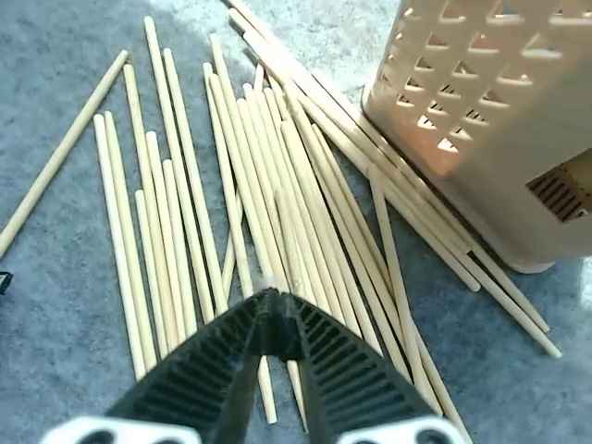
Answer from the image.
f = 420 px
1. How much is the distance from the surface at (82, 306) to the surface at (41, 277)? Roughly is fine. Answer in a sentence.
The surface at (41, 277) lies at a distance from the surface at (82, 306) of about 27 mm.
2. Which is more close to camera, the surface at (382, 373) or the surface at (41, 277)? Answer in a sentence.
In this photo, of the surface at (382, 373) and the surface at (41, 277), the one closer to the camera is the surface at (382, 373).
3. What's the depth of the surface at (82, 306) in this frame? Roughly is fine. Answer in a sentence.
Looking through the camera, the surface at (82, 306) is about 212 mm away.
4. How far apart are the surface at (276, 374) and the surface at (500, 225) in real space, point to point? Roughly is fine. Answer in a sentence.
Between the surface at (276, 374) and the surface at (500, 225), the distance is 137 mm.
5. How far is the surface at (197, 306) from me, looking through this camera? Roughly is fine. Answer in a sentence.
Measured from the camera, the surface at (197, 306) is 216 mm away.
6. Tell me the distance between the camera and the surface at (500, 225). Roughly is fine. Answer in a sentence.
The distance from the camera to the surface at (500, 225) is 215 mm.
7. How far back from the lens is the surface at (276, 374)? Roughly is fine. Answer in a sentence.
The camera is separated from the surface at (276, 374) by 211 mm.
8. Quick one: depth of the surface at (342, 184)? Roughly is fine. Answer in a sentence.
The distance from the camera to the surface at (342, 184) is 230 mm.
